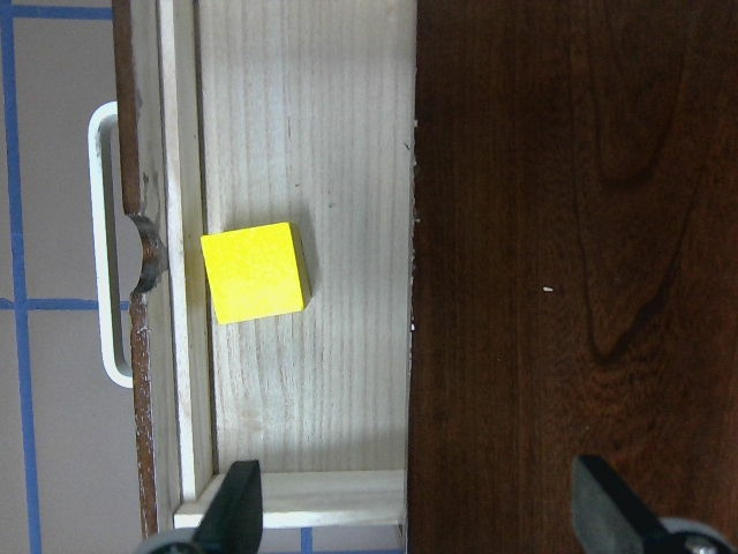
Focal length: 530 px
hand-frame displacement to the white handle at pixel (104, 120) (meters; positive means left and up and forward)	0.161, 0.129, 0.149
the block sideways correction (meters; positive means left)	0.076
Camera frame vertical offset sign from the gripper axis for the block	up
